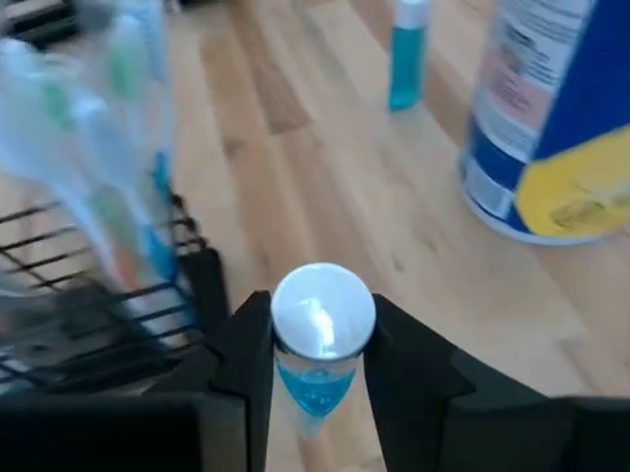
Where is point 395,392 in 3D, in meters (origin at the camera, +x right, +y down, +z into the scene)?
(0.015, 0.029, 0.079)

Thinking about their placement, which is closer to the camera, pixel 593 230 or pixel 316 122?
pixel 593 230

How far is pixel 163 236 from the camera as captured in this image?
7.17 inches

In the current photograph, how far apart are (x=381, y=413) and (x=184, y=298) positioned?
0.461ft

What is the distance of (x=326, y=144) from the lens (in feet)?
1.18

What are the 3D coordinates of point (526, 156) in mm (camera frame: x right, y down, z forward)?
(110, -41, 233)

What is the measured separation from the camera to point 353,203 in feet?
1.05

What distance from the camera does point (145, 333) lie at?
21.8 cm

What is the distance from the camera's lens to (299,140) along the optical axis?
0.36 meters

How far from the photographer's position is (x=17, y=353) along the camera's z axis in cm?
19.0

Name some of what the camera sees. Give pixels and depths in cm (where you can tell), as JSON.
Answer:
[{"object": "tub", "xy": [586, 118], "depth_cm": 20.2}, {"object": "wire holder", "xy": [67, 327]}]

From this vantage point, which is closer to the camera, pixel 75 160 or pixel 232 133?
pixel 75 160

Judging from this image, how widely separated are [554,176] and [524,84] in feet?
0.18

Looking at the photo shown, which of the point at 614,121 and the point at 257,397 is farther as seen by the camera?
the point at 614,121

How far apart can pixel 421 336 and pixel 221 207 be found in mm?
273

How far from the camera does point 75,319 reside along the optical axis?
0.613ft

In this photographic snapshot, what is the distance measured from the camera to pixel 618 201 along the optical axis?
0.798 ft

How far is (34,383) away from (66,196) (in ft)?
0.49
